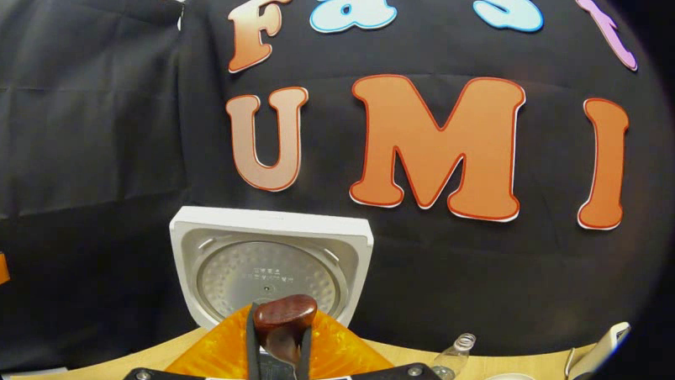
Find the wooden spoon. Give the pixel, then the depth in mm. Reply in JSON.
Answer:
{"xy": [284, 319], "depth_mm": 108}

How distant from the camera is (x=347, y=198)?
2.031 feet

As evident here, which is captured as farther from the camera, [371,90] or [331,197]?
[331,197]

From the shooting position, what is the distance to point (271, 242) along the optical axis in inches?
11.54

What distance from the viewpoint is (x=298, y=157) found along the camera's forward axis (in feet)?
2.17

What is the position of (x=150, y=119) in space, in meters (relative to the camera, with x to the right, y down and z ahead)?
(-0.615, -0.274, 0.717)

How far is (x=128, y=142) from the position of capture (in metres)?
0.64

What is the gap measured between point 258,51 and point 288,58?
12.4cm

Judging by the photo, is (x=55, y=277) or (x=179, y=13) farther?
(x=179, y=13)

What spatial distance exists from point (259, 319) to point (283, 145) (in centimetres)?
61.0

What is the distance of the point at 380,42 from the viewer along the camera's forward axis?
1.753 feet

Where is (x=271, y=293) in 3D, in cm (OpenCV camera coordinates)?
(-8.0, 15.6, 32.4)

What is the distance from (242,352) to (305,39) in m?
0.74

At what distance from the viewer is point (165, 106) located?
780 millimetres

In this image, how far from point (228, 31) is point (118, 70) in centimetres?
41.0

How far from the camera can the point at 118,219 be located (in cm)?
59.3

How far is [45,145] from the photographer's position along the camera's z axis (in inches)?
14.66

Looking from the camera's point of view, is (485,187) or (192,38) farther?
(192,38)
